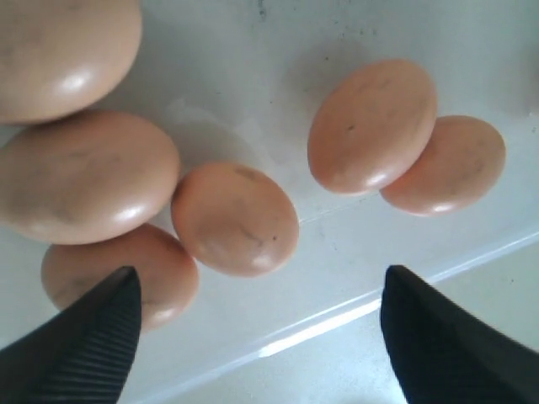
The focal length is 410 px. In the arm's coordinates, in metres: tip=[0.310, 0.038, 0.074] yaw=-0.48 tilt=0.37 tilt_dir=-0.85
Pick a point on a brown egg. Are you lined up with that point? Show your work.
Brown egg: pixel (371, 130)
Going straight down, the gripper lands at: (235, 234)
Error right in the picture: about 0.053 m
Error up in the picture: about 0.032 m
Picture right, in the arm's axes = (cos(yaw), sin(yaw)) = (cos(-0.48), sin(-0.48)) = (0.887, -0.462)
Picture up, in the arm's axes = (-sin(yaw), cos(yaw)) = (0.462, 0.887)
Move = error right * picture right + error up * picture up = 0.053 * (0.887, -0.462) + 0.032 * (0.462, 0.887) = (0.062, 0.004) m
New position = tip + move = (0.310, 0.038) + (0.062, 0.004) = (0.372, 0.042) m
Distance to move = sqrt(0.062^2 + 0.004^2) = 0.062 m
Lined up (within 0.02 m)? 0.062 >= 0.02, so no
